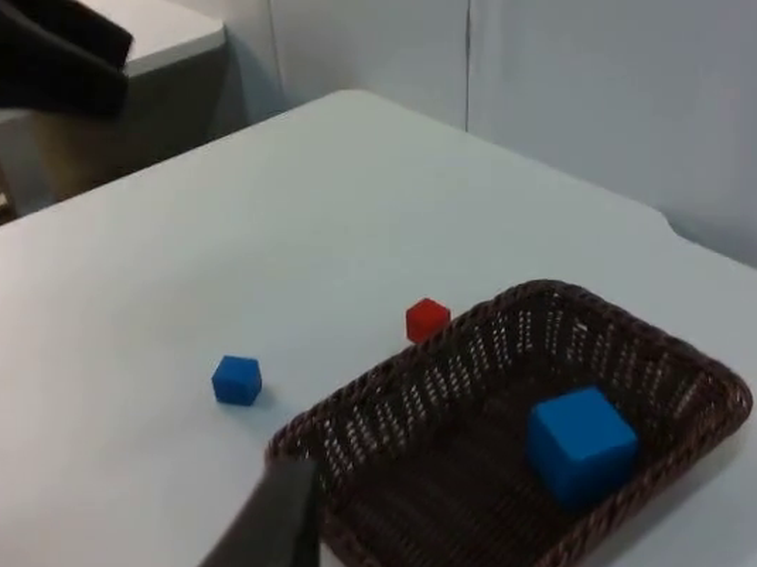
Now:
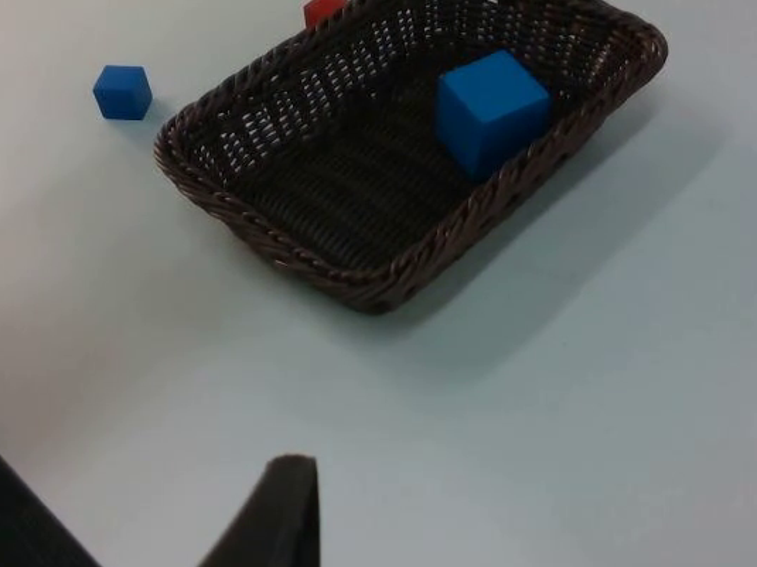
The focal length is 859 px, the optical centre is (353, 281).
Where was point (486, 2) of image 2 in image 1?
[575, 327]
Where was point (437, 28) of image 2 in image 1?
[529, 345]
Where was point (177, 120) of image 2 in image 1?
[288, 431]
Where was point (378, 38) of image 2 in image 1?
[474, 354]
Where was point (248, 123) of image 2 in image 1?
[350, 431]
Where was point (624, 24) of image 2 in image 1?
[710, 371]
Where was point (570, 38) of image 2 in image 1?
[657, 373]
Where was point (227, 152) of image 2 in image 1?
[328, 457]
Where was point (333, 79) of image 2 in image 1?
[430, 391]
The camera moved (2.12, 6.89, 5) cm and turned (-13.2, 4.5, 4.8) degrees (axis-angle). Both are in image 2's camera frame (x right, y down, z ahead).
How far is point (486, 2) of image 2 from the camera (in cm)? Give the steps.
Same point in image 1: (575, 327)
Lens distortion: small
Corrected for the turn = (575, 327) rotated by (13.2, -4.5, -4.8) degrees = (502, 112)
Disparity in y = 112 - 2 = 110 px
Pixels from centre = 112 - 281 = -169 px
Depth = (focal length * move down - pixels from centre * move ahead) / disparity = (859 * 6.89 - (-169) * 5) / 110 = (5918.51 - (-845)) / 110 = 6763.51 / 110 = 61.5 cm
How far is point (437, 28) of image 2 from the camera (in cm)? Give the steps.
Same point in image 1: (529, 345)
Lens distortion: small
Corrected for the turn = (529, 345) rotated by (13.2, -4.5, -4.8) degrees = (457, 134)
Disparity in y = 134 - 28 = 106 px
Pixels from centre = 134 - 281 = -147 px
Depth = (focal length * move down - pixels from centre * move ahead) / disparity = (859 * 6.89 - (-147) * 5) / 106 = (5918.51 - (-735)) / 106 = 6653.51 / 106 = 62.8 cm
